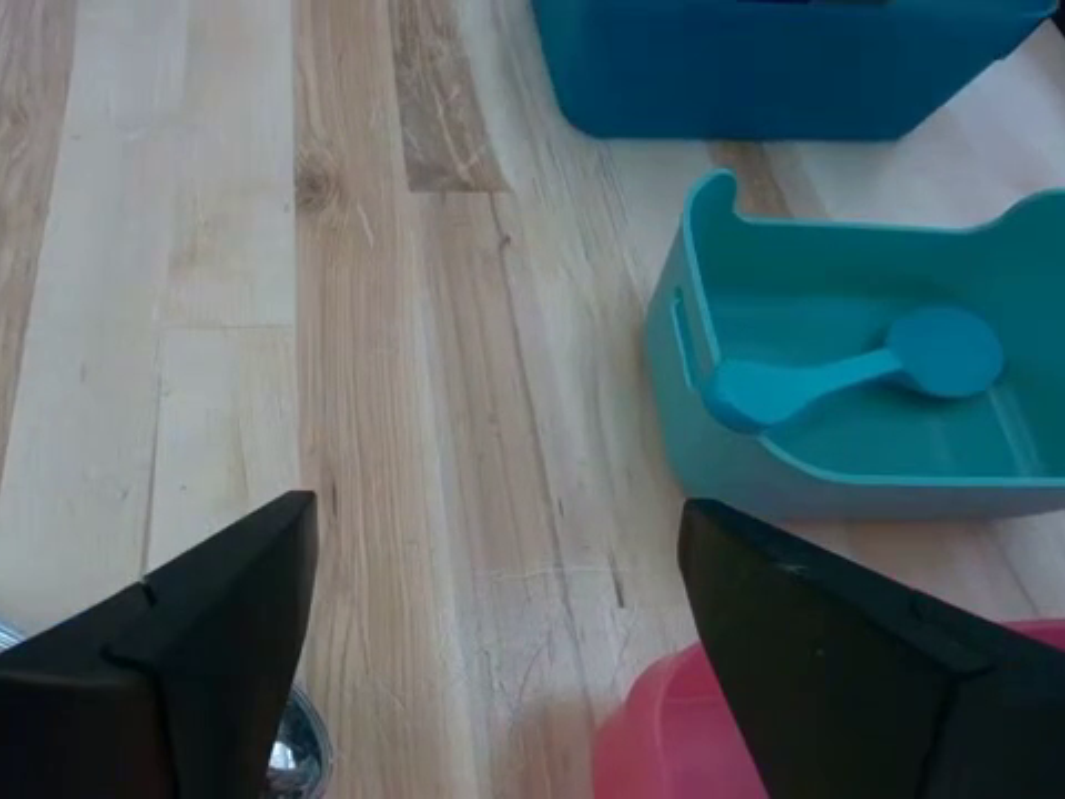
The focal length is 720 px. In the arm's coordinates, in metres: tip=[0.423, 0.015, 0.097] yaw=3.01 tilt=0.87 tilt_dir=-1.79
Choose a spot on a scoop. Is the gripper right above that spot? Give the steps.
Scoop: pixel (939, 354)
Spot straight below the gripper: (433, 653)
Offset right in the picture ≈ 0.179 m
Offset up in the picture ≈ 0.103 m
Picture right, in the arm's axes = (cos(yaw), sin(yaw)) = (cos(3.01), sin(3.01)) = (-0.991, 0.131)
Picture up, in the arm's axes = (-sin(yaw), cos(yaw)) = (-0.131, -0.991)
Move = offset right · picture right + offset up · picture up = 0.179 · (-0.991, 0.131) + 0.103 · (-0.131, -0.991) = (-0.191, -0.079) m
Goal = tip + move = (0.423, 0.015) + (-0.191, -0.079) = (0.232, -0.064) m
Length of the move = √((-0.191)² + (-0.079)²) = 0.207 m
Lined up (within 0.02 m)? 0.207 ≥ 0.02, so no
